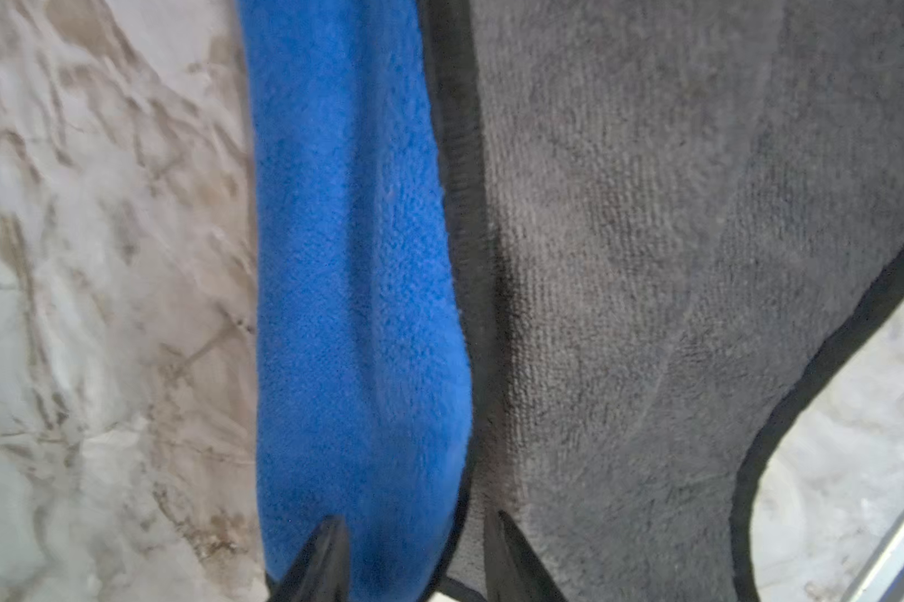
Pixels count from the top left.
Gripper-to-cloth near column 363, row 364 alignment offset, please. Roughly 1.5 cm to the left and 3.3 cm up.
